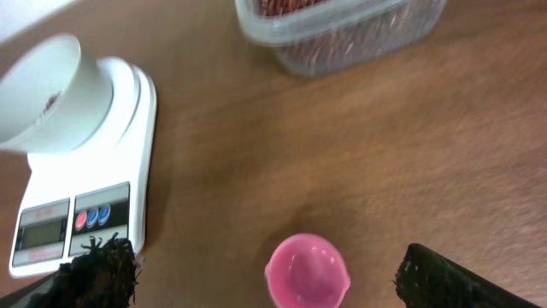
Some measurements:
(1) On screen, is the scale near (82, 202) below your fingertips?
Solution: No.
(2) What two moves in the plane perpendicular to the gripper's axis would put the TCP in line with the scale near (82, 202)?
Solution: 17.5 centimetres left and 7.6 centimetres down.
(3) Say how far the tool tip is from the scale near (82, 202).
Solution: Roughly 23.7 centimetres.
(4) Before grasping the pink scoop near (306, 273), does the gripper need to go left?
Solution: No
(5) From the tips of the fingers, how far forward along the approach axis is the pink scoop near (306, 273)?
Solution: 5.5 centimetres forward.
